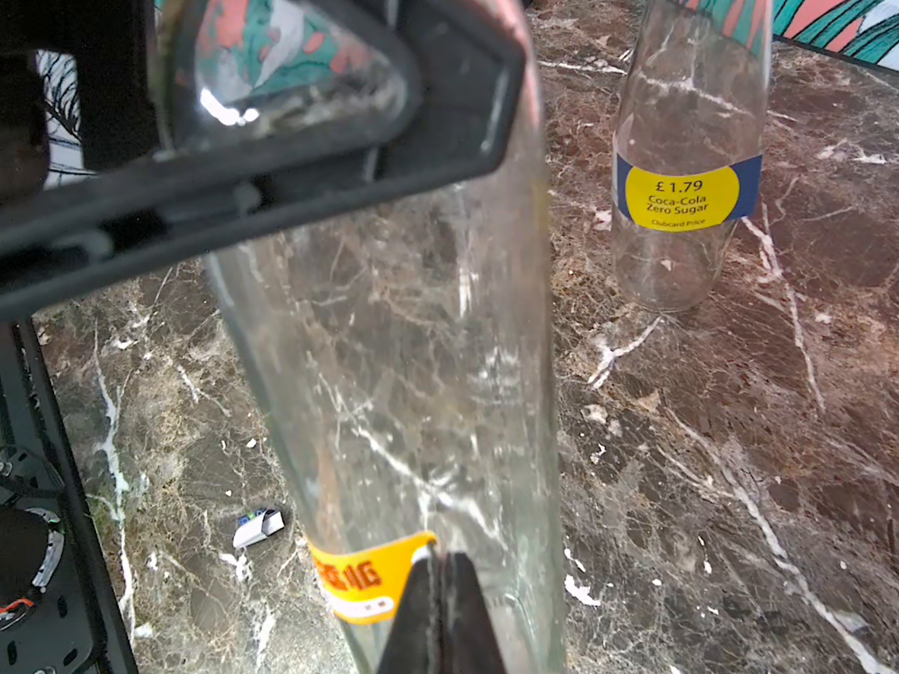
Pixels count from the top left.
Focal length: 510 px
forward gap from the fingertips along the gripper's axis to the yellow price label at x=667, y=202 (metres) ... 0.208
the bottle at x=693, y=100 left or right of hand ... right
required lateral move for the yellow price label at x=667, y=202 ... right
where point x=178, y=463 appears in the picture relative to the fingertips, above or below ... above
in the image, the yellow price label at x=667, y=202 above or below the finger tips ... above
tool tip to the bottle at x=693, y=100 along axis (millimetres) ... 189
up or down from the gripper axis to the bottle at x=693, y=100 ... up
